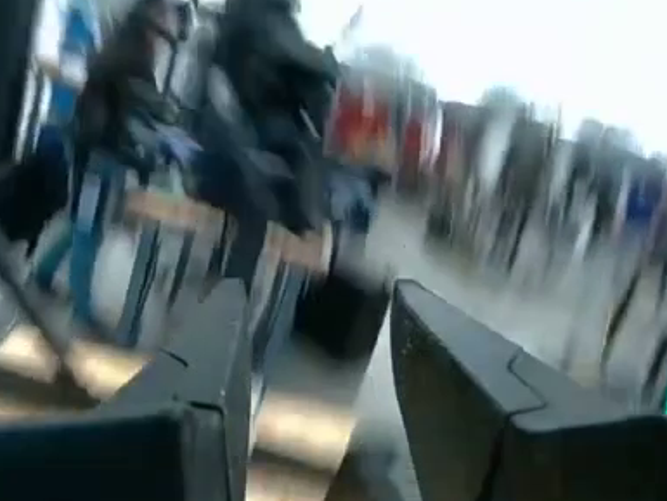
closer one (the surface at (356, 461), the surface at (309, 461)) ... The surface at (356, 461).
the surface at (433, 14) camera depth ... 3.21 metres.
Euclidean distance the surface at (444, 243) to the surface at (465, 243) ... 0.12 metres.
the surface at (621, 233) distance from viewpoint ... 3.46 metres.
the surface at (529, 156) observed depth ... 3.41 metres.
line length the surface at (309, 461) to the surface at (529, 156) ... 3.00 metres.
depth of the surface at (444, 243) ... 3.50 metres.
